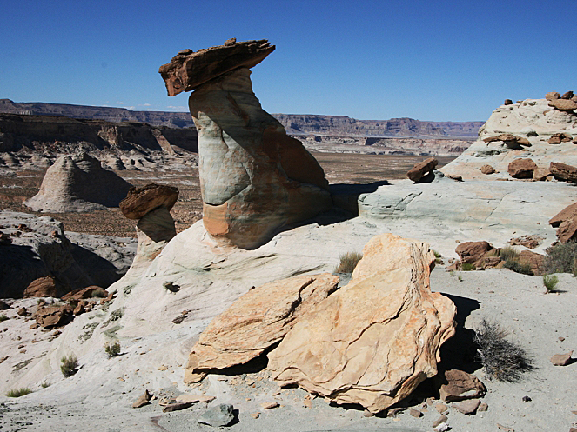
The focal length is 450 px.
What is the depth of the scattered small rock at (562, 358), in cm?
496.5
